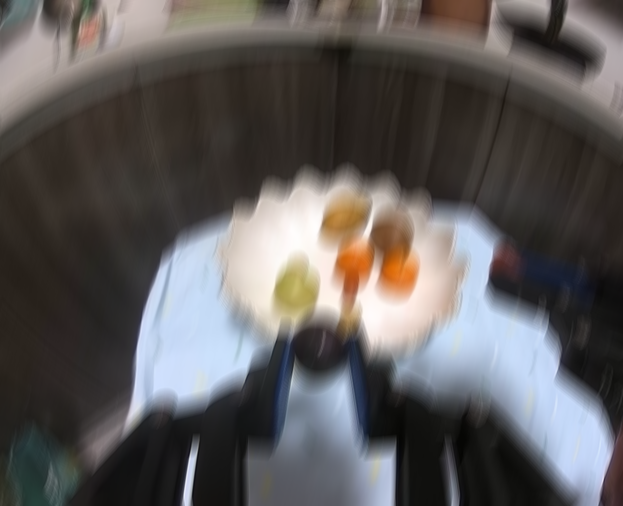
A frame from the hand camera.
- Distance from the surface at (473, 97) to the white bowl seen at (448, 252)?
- 312 mm
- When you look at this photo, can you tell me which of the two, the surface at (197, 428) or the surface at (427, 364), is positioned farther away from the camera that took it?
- the surface at (427, 364)
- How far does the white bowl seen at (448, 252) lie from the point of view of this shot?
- 302 mm
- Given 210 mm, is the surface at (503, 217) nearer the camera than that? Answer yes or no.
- no
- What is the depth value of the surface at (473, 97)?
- 360 mm
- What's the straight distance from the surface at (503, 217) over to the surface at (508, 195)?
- 47 mm
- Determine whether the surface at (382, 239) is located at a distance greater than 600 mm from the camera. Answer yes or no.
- no
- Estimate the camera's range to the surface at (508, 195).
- 404 mm
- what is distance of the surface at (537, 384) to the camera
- 209 mm
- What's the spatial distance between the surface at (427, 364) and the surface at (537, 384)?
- 159 mm
